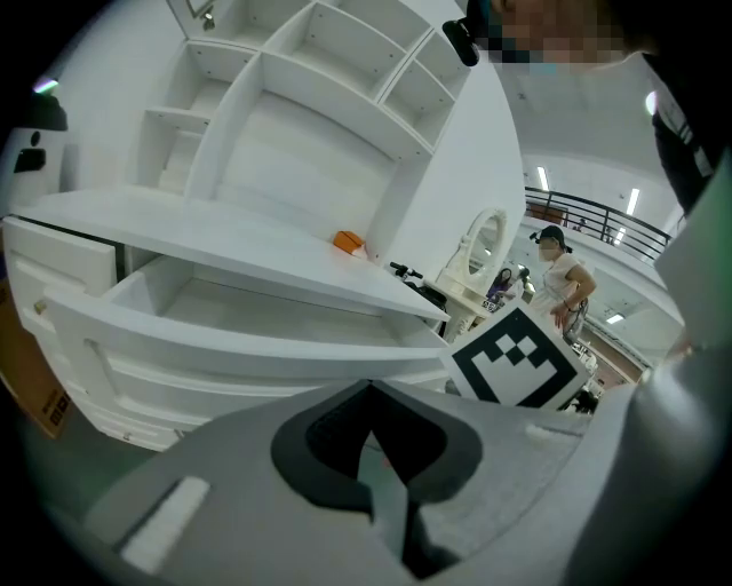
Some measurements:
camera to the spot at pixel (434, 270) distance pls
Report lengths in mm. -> 1158 millimeters.
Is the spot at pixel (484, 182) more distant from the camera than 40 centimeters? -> Yes.
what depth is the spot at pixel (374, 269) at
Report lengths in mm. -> 570 millimeters.
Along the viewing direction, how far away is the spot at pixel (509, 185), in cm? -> 113 centimeters.
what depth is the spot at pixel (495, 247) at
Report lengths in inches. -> 54 inches.
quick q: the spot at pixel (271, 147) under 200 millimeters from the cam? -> No.
